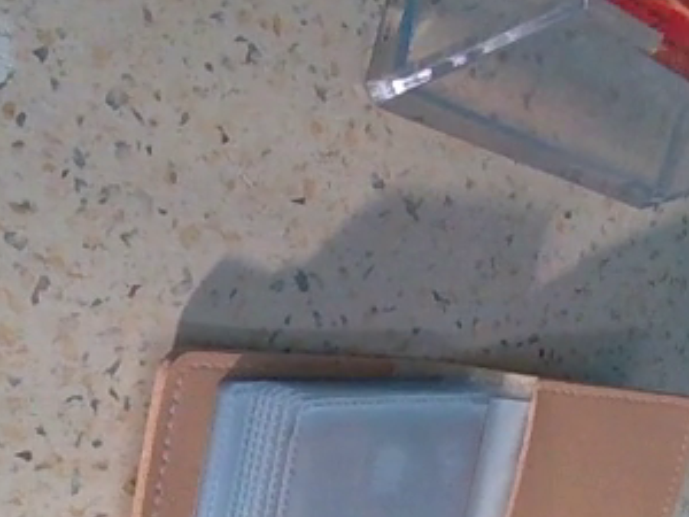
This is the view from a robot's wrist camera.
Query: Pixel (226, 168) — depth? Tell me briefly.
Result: The depth is 16.5 centimetres.
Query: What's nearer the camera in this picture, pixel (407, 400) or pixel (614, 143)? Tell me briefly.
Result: The closer one is pixel (407, 400).
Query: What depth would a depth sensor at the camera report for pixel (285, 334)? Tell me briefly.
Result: That's 18.1 centimetres.
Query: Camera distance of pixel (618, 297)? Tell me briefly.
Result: Roughly 25.1 centimetres from the viewpoint.
